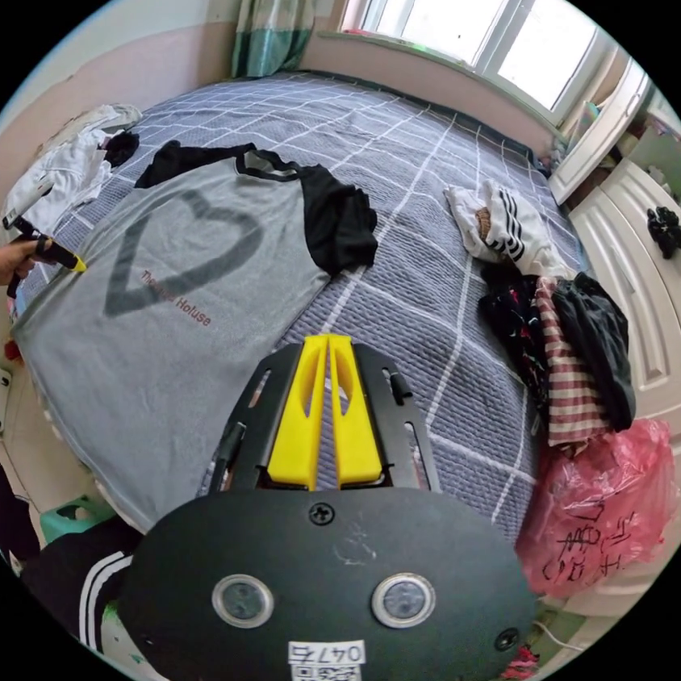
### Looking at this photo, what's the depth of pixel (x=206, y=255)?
Around 33.0 centimetres.

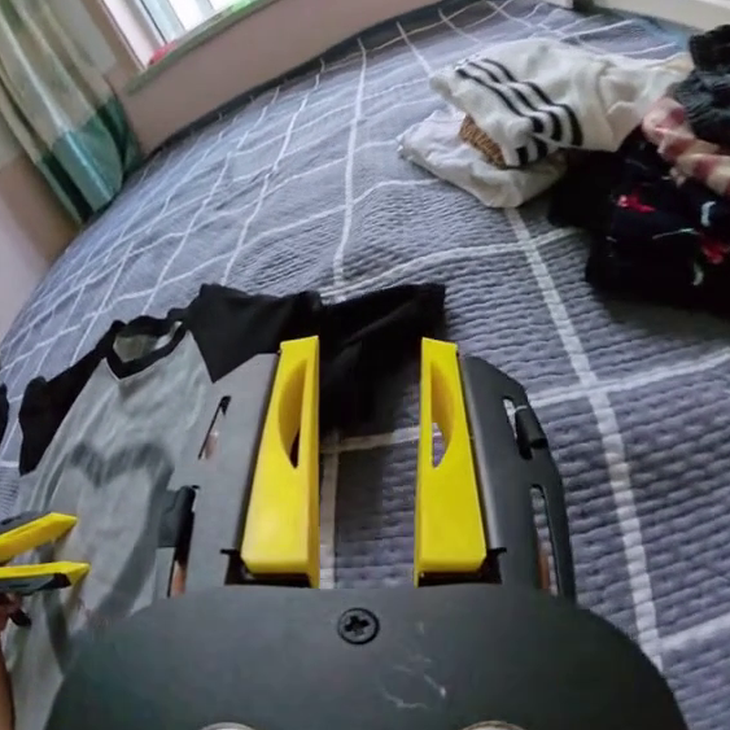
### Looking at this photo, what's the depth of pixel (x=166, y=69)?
Around 123.1 centimetres.

